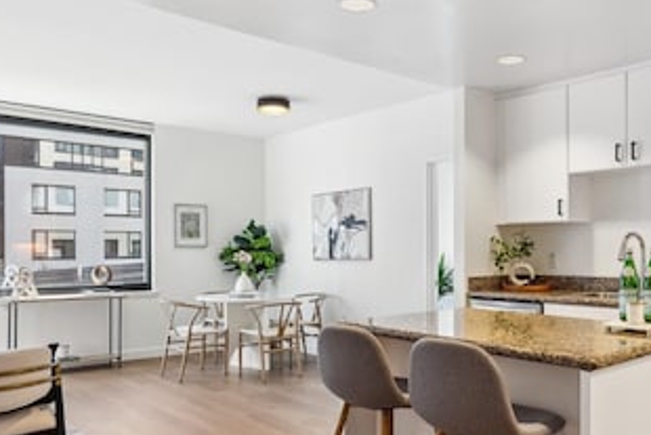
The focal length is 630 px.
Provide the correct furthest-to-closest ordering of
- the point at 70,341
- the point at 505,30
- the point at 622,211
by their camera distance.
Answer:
the point at 70,341, the point at 622,211, the point at 505,30

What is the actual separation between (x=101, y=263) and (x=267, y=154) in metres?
2.28

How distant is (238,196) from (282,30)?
14.5 ft

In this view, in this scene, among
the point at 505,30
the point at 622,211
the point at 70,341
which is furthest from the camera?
the point at 70,341

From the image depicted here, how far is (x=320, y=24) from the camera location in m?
3.43

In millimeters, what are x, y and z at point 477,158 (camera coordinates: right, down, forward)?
(1115, -419, 4500)

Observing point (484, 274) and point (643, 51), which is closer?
point (643, 51)

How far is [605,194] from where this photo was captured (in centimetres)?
418

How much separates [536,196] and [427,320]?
2.04 m

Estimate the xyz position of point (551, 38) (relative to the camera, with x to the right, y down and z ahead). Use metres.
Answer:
(1.27, -0.99, 3.46)

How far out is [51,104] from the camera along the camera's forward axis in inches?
256

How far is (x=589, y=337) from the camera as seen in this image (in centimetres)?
206

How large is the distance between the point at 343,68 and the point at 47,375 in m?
2.96

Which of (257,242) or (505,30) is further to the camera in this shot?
(257,242)

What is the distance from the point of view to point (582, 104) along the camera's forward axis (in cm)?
405

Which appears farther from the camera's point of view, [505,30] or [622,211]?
[622,211]

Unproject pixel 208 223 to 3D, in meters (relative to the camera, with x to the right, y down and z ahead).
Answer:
(-1.31, 0.10, 7.60)

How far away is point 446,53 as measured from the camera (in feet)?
12.5

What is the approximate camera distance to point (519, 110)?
449 cm

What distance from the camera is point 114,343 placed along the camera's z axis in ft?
22.6

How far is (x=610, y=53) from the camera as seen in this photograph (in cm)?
364

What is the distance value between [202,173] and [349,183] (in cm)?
192

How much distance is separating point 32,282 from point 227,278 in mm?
2067
